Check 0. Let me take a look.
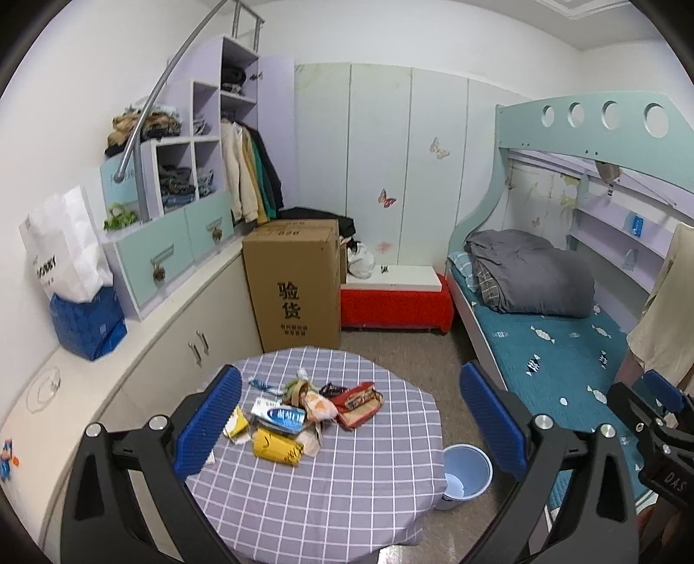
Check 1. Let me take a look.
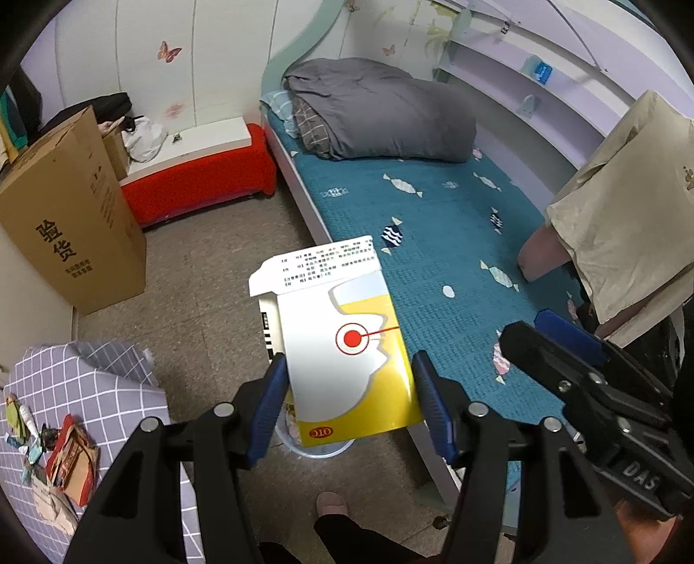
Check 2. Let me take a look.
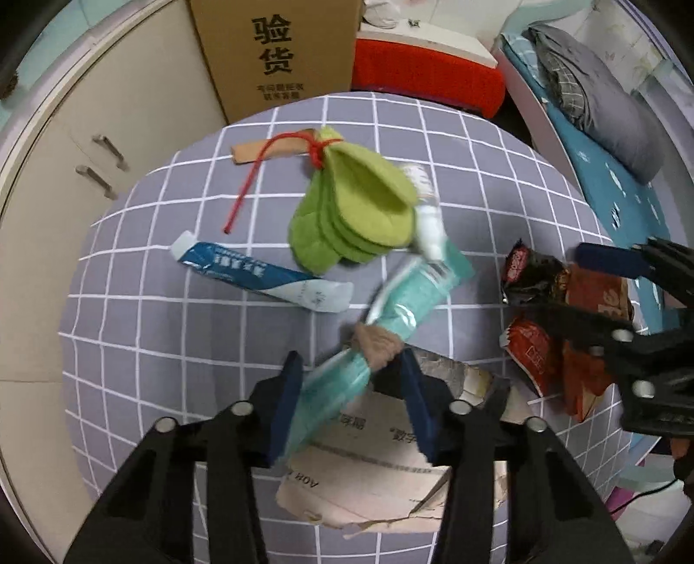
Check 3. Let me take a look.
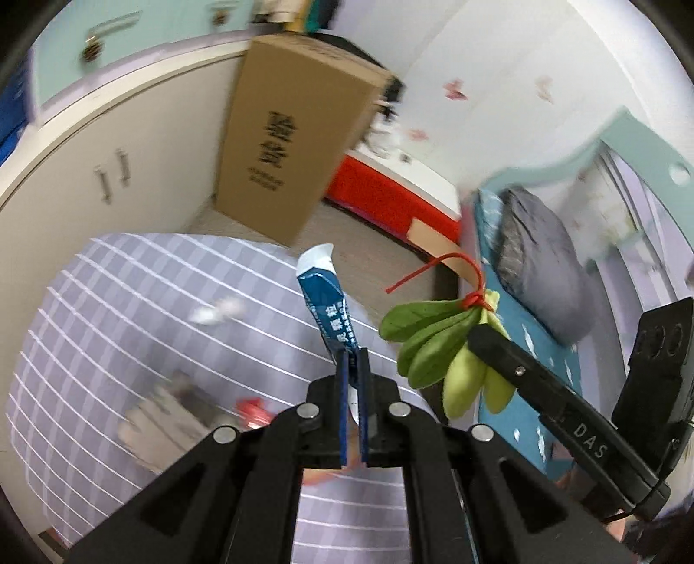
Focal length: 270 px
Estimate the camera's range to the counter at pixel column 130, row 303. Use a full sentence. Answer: The counter at pixel column 130, row 303 has a depth from the camera of 0.23 metres.
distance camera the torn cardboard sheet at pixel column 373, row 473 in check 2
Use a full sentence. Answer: The camera's distance to the torn cardboard sheet at pixel column 373, row 473 in check 2 comes out to 0.11 metres.
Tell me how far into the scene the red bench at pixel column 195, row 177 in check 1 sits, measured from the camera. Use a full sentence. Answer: In camera coordinates, the red bench at pixel column 195, row 177 in check 1 has a depth of 1.03 metres.
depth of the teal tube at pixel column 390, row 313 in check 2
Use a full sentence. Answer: Looking through the camera, the teal tube at pixel column 390, row 313 in check 2 is about 0.13 metres away.
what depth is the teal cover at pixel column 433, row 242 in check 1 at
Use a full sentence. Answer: The camera is separated from the teal cover at pixel column 433, row 242 in check 1 by 0.85 metres.
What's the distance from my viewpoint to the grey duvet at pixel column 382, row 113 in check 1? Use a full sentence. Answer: The depth of the grey duvet at pixel column 382, row 113 in check 1 is 0.87 metres.
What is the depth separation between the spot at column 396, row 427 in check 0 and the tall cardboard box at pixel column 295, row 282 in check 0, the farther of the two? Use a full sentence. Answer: The difference in camera distance, the tall cardboard box at pixel column 295, row 282 in check 0 minus the spot at column 396, row 427 in check 0, is 0.78 metres.
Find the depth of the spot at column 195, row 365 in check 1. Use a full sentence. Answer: The spot at column 195, row 365 in check 1 has a depth from the camera of 0.89 metres.
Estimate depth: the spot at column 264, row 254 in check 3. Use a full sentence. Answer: The estimated depth of the spot at column 264, row 254 in check 3 from the camera is 0.35 metres.
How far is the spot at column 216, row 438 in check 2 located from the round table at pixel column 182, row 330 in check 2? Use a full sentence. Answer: The 3D distance between the spot at column 216, row 438 in check 2 and the round table at pixel column 182, row 330 in check 2 comes to 0.09 metres.
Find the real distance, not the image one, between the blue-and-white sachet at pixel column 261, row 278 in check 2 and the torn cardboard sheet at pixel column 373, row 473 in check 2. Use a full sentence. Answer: The distance of the blue-and-white sachet at pixel column 261, row 278 in check 2 from the torn cardboard sheet at pixel column 373, row 473 in check 2 is about 0.11 metres.
